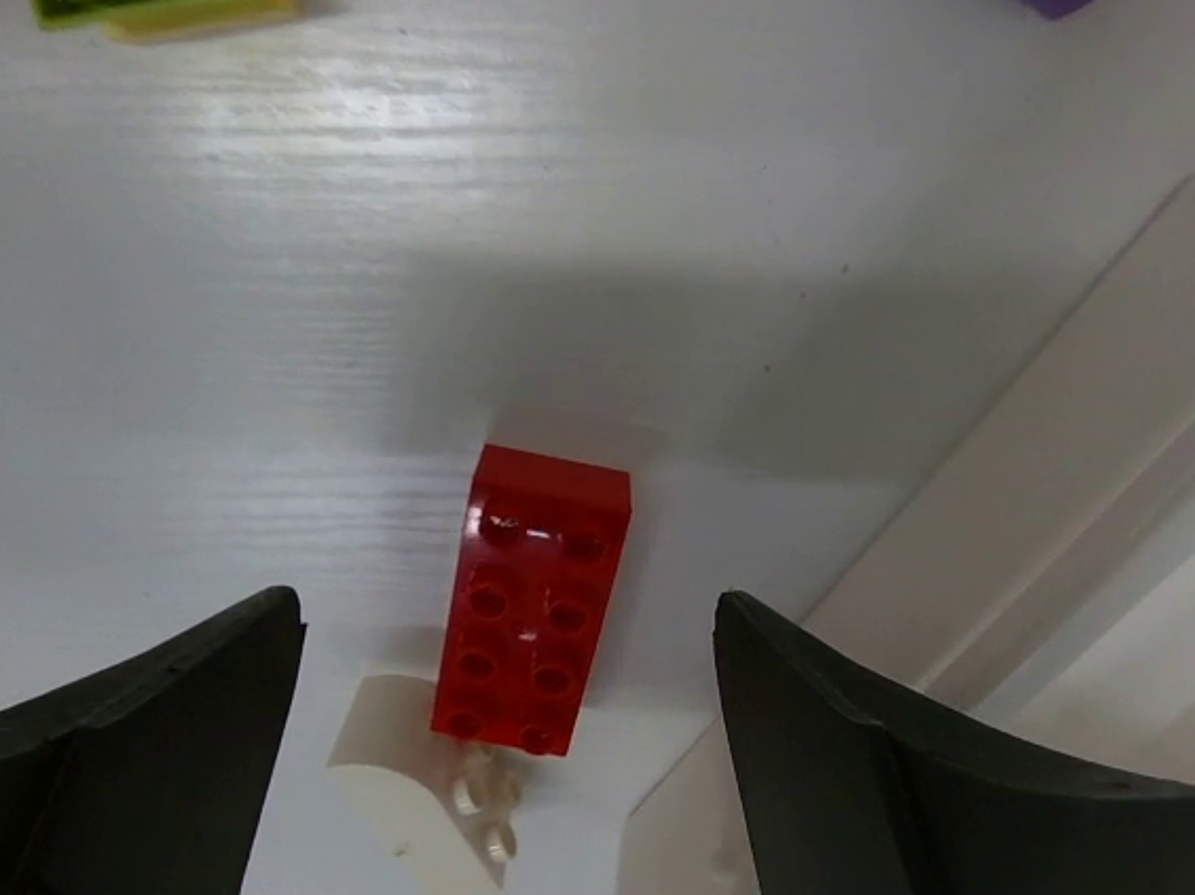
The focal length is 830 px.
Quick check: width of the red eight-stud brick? 3.1 cm
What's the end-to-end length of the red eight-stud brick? 6.6 cm
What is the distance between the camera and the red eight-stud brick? 16.8 cm
